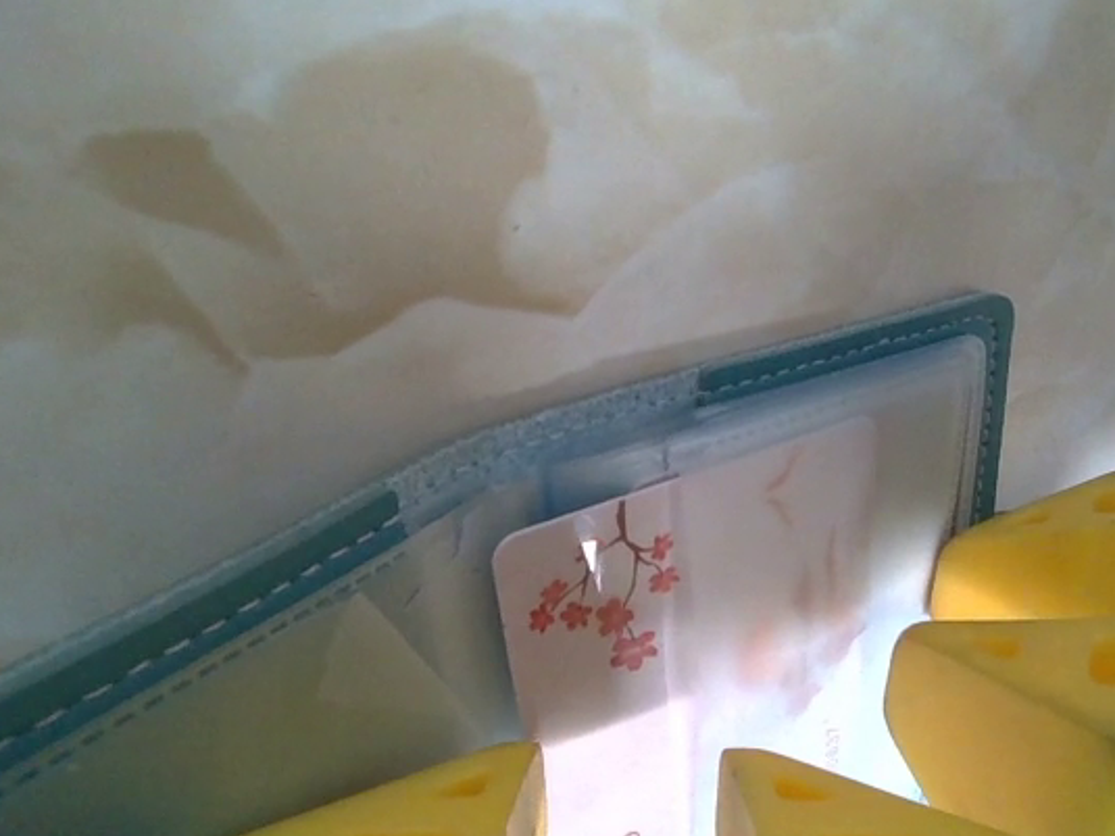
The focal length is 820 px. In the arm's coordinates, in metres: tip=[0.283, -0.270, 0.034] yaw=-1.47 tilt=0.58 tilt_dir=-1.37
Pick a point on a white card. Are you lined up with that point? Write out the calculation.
White card: pixel (601, 607)
Going straight down, the gripper lands at: (593, 741)
Error right in the picture: about 0.001 m
Error up in the picture: about 0.019 m
Picture right, in the arm's axes = (cos(yaw), sin(yaw)) = (cos(-1.47), sin(-1.47)) = (0.101, -0.995)
Picture up, in the arm's axes = (-sin(yaw), cos(yaw)) = (0.995, 0.101)
Move = error right * picture right + error up * picture up = 0.001 * (0.101, -0.995) + 0.019 * (0.995, 0.101) = (0.019, 0.001) m
Goal = tip + move = (0.283, -0.270) + (0.019, 0.001) = (0.302, -0.269) m
Length of the move = sqrt(0.019^2 + 0.001^2) = 0.019 m
Lined up (within 0.02 m)? 0.019 < 0.02, so yes
